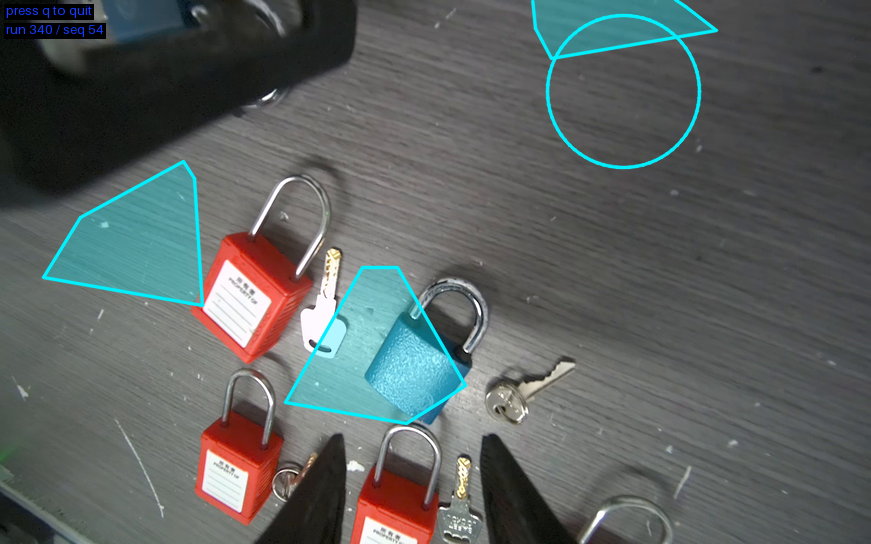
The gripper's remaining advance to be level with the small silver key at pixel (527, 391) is 3.6 centimetres.
